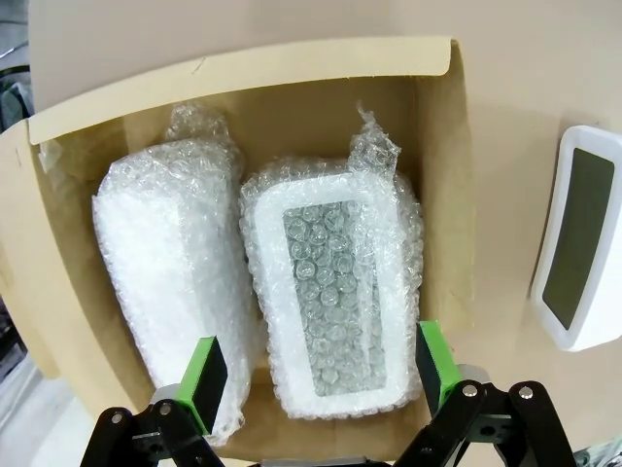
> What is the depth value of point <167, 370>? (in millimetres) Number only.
176
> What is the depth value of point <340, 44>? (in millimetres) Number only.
98
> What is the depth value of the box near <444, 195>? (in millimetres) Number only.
146
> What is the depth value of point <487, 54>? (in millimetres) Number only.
170
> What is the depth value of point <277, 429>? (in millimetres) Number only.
228
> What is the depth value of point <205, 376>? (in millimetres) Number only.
115
